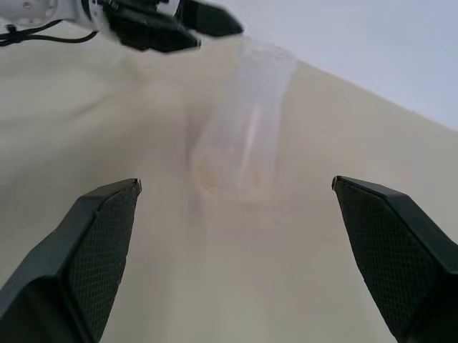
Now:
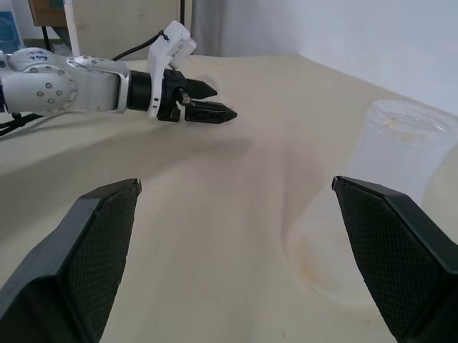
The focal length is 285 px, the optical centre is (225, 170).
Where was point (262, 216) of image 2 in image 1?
[162, 157]
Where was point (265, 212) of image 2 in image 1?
[165, 154]
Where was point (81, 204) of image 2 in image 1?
on the gripper
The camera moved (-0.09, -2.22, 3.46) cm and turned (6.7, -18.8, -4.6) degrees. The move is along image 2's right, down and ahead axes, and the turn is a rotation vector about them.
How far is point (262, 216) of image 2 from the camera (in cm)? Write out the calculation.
In image 1: (162, 157)
Lens distortion: small
With the camera's turn undone = (162, 157) rotated by (-6.7, 18.8, 4.6) degrees = (257, 189)
Disparity in y = 189 − 216 = -27 px
Pixels from centre = 189 − 170 = 19 px
Depth = (focal length × move down − pixels from centre × move ahead) / disparity = (285 × (-2.22) − 19 × 3.46) / (-27) = (-632.7 − 65.74) / (-27) = -698.44 / (-27) = 25.9 cm
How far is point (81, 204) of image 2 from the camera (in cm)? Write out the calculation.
In image 1: it moves with the camera, so can't triangulate
Depth by eye ≈ 7.1 cm
